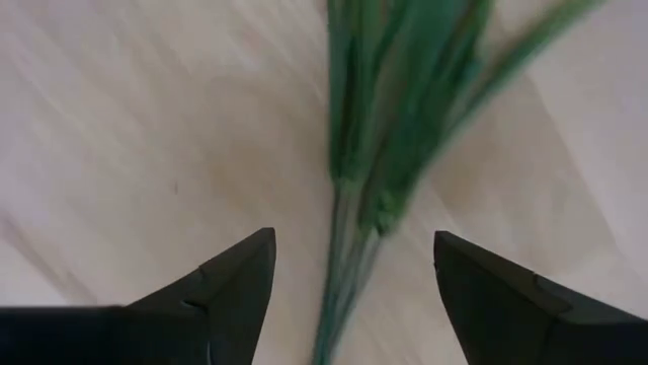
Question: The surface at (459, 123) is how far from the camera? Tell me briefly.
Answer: Somewhere near 11.8cm.

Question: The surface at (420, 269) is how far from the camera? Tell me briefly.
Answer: The depth is 13.5cm.

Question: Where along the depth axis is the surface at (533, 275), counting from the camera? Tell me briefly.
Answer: I'd estimate 7.4cm.

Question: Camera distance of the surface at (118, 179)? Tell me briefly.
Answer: 12.2cm from the camera.

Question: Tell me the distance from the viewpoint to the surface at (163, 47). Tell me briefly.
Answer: 10.9cm.

